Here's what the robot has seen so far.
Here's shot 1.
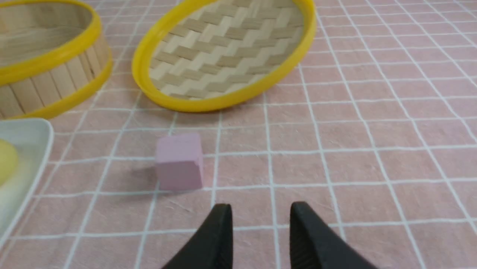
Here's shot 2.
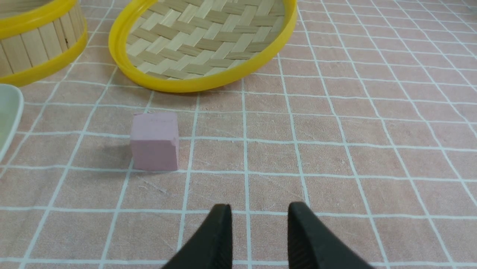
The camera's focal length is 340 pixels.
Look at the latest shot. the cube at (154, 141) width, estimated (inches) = 1.4
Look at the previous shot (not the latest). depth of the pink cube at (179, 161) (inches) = 10.0
